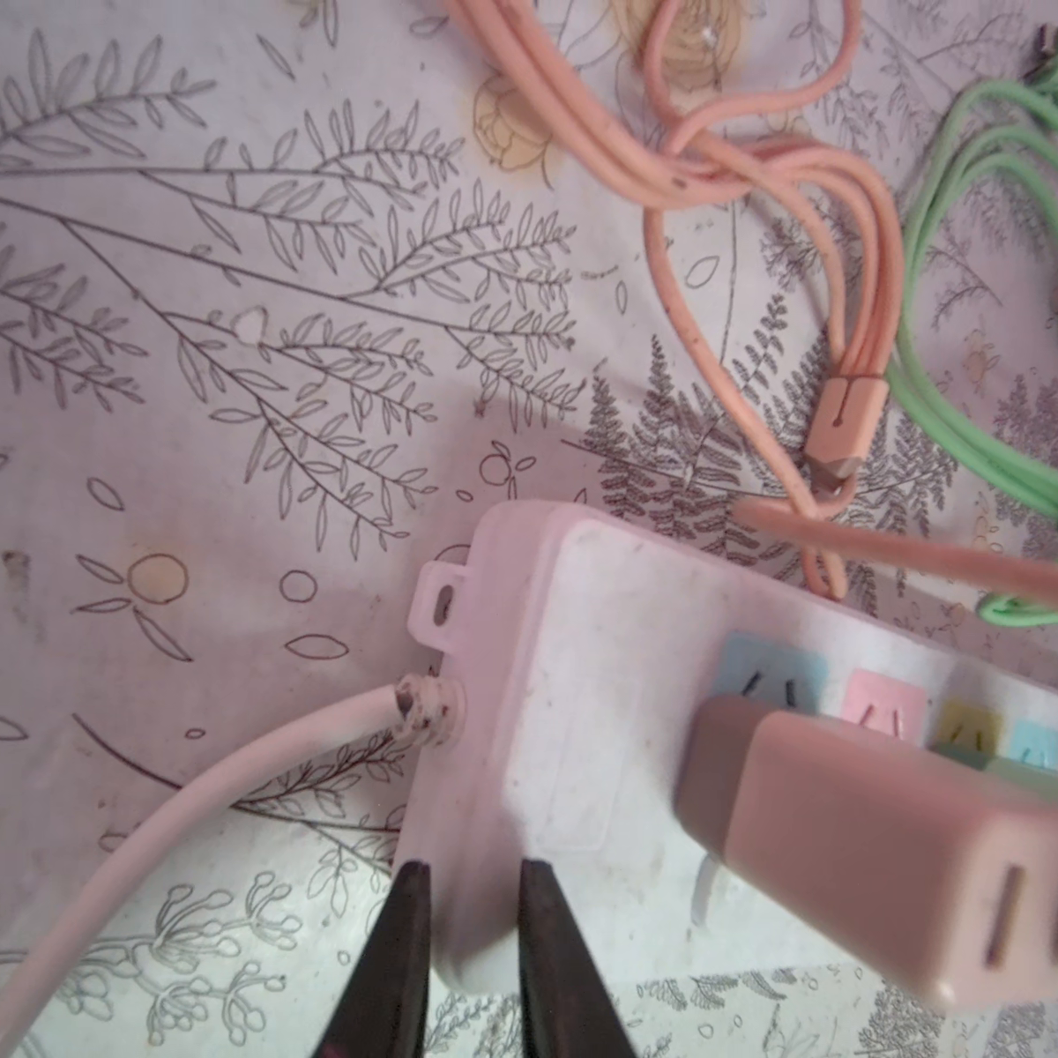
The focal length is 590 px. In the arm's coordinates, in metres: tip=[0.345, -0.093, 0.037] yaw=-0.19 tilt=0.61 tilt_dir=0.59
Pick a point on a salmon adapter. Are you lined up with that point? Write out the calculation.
Salmon adapter: pixel (891, 844)
Spot straight below the gripper: (471, 898)
Gap right in the picture ~ 0.043 m
Gap up in the picture ~ 0.015 m
Picture right, in the arm's axes = (cos(yaw), sin(yaw)) = (cos(-0.19), sin(-0.19)) = (0.982, -0.189)
Picture up, in the arm's axes = (-sin(yaw), cos(yaw)) = (0.189, 0.982)
Move = gap right * picture right + gap up * picture up = 0.043 * (0.982, -0.189) + 0.015 * (0.189, 0.982) = (0.045, 0.007) m
New position = tip + move = (0.345, -0.093) + (0.045, 0.007) = (0.390, -0.086) m
Distance to move = sqrt(0.045**2 + 0.007**2) = 0.046 m
Lined up (within 0.02 m)? 0.046 >= 0.02, so no
